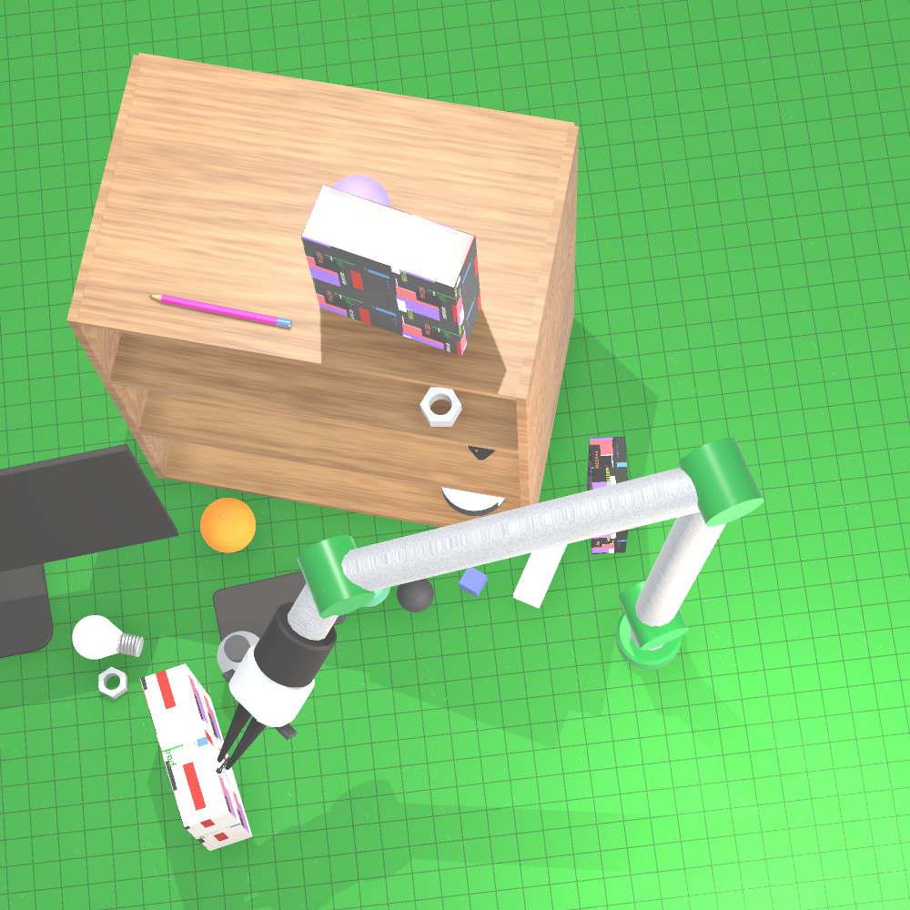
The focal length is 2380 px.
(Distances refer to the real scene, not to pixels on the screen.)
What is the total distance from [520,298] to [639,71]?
0.798 metres

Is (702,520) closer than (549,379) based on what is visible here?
Yes

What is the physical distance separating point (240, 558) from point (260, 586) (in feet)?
0.154

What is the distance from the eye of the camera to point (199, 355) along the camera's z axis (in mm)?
2602

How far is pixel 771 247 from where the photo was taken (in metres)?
3.028

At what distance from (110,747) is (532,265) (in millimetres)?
871

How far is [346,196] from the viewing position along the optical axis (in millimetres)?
2234

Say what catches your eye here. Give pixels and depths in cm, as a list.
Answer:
- block (472,581): 289.4 cm
- pencil (223,310): 240.5 cm

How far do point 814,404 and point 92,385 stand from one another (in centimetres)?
90.8

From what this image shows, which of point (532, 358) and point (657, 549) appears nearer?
point (532, 358)

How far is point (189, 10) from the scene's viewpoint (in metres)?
3.155

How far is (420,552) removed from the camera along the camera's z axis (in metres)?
2.393

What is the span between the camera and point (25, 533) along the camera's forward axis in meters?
2.720

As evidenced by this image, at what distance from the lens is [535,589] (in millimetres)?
2892

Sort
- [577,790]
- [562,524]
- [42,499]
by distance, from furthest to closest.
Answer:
1. [577,790]
2. [42,499]
3. [562,524]

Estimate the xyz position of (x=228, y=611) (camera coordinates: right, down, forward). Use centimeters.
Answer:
(-27.6, 19.2, 291.2)

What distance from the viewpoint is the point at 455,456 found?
2.757m

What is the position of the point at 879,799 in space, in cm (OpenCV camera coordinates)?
(50.3, 40.8, 282.5)
